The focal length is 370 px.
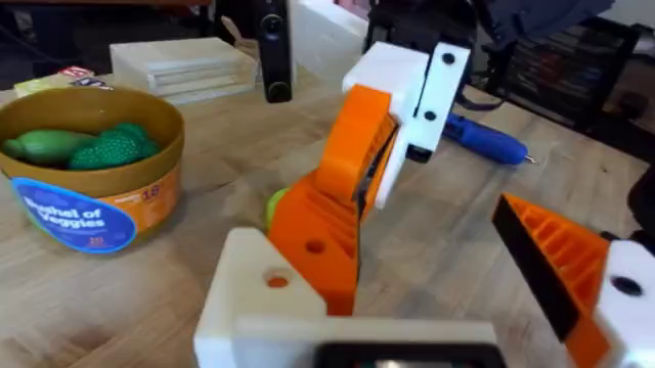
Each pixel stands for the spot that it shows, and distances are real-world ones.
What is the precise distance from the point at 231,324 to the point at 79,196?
24.3 centimetres

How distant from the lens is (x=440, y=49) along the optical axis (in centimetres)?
21.5

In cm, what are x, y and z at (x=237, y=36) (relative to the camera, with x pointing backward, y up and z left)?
(-64.5, 26.2, 15.0)

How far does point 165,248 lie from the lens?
1.132 ft

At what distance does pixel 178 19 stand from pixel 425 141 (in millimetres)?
3754

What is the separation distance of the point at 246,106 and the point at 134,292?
0.37 m

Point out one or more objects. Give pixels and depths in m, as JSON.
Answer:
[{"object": "white holder", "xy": [261, 295], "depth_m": 0.094}]

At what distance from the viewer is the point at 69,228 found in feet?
0.95

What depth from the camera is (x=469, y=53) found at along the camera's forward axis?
21.4 centimetres

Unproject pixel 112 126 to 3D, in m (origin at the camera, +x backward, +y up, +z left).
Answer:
(-0.375, 0.062, 0.214)

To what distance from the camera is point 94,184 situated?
0.27 m

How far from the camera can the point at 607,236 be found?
1.693 feet

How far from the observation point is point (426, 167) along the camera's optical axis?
22.54 inches

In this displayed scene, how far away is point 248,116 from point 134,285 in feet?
1.10

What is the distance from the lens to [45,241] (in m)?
0.32

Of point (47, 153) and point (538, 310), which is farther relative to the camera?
point (538, 310)

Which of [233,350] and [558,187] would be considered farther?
[558,187]

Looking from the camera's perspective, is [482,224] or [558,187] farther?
[558,187]
